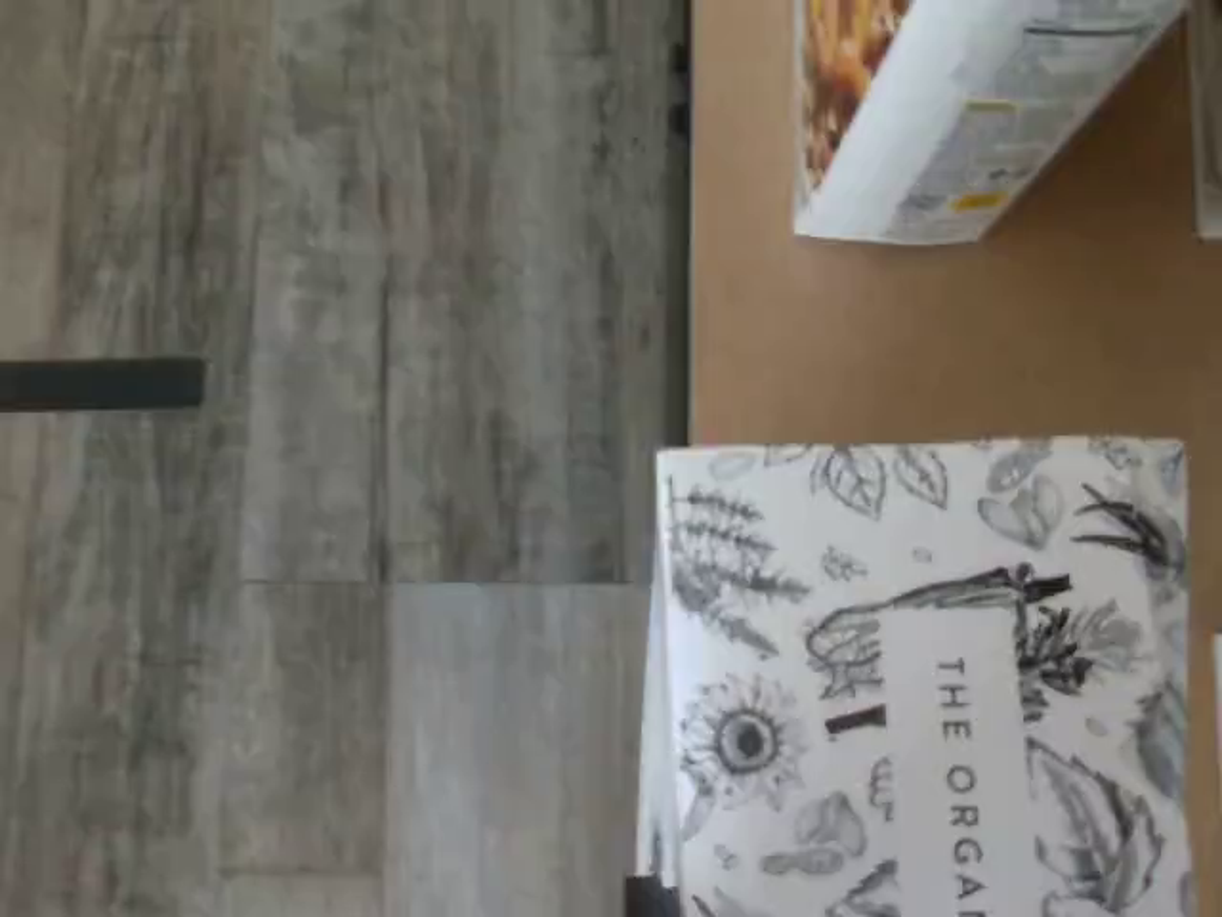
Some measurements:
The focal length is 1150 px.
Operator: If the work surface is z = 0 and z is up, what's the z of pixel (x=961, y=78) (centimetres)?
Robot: 10.1
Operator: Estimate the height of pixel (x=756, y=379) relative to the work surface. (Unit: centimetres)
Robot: 0.0
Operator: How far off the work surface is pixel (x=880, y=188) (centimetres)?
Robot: 4.2
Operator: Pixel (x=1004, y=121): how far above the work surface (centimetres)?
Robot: 8.2
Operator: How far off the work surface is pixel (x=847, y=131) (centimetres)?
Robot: 6.9
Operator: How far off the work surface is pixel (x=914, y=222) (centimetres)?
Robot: 2.1
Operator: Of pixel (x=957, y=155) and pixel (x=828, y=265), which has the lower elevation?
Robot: pixel (x=828, y=265)
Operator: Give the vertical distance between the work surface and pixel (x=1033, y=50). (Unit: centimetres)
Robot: 11.4
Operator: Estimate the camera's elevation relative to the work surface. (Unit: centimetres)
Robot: 34.0
